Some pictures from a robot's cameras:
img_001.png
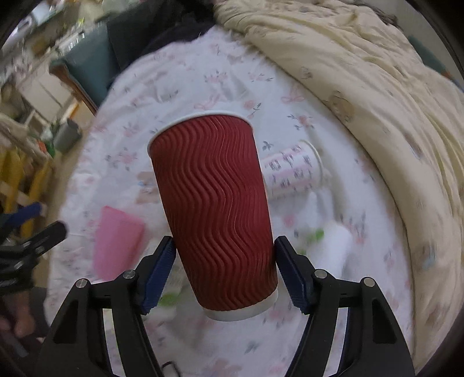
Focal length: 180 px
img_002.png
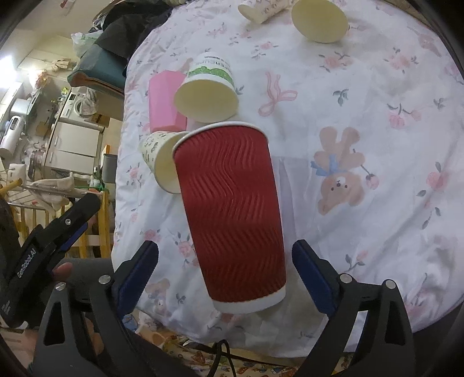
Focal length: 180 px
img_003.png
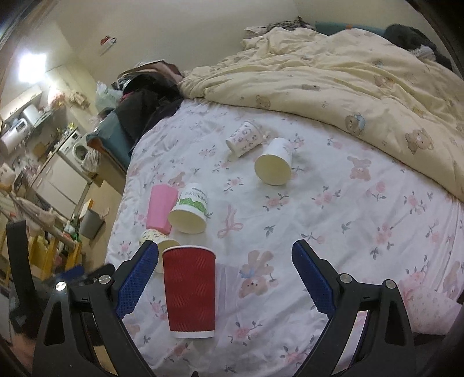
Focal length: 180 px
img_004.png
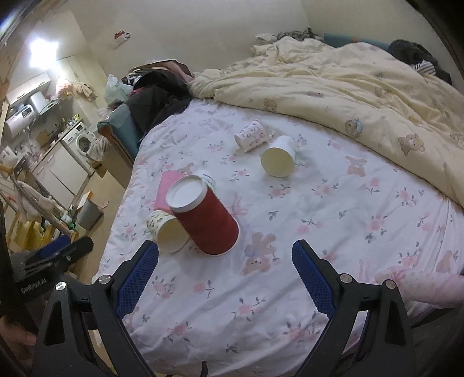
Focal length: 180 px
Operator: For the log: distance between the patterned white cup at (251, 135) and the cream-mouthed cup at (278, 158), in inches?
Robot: 4.9 inches
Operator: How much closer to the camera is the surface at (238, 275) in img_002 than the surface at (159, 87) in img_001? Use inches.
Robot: 9.3 inches
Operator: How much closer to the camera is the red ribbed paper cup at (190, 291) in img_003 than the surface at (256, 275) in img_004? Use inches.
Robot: 1.5 inches
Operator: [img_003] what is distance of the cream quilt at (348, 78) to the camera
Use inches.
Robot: 14.1 inches
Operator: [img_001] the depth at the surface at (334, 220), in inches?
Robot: 8.3 inches
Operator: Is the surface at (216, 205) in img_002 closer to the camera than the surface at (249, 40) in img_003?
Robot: yes
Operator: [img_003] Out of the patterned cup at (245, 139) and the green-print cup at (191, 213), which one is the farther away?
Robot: the patterned cup
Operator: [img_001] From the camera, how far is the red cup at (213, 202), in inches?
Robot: 3.5 inches
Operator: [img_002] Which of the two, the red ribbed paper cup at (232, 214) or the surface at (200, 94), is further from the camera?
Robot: the surface at (200, 94)
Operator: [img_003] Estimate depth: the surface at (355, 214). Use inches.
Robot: 8.8 inches
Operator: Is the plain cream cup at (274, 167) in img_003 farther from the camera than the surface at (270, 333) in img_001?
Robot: yes
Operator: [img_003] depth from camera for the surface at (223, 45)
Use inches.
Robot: 45.1 inches
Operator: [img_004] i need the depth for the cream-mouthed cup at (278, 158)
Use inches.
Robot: 13.3 inches
